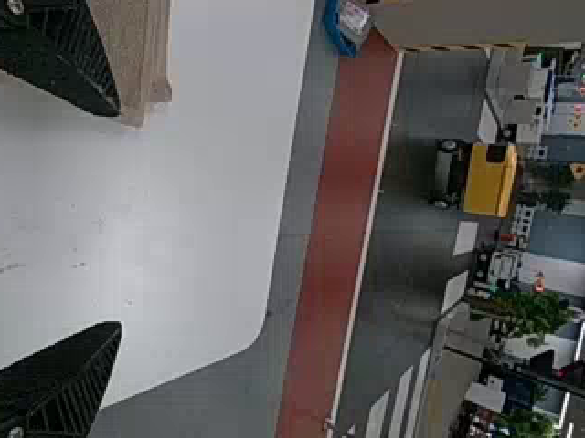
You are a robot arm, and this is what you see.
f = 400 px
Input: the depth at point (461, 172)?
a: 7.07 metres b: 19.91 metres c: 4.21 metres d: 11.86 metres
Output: c
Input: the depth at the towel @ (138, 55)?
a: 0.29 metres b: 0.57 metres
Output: a
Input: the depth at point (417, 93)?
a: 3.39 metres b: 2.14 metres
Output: a
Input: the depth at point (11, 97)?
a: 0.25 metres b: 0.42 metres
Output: a
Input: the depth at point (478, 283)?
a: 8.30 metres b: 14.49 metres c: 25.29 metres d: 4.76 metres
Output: a
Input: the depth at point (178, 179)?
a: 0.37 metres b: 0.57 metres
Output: a
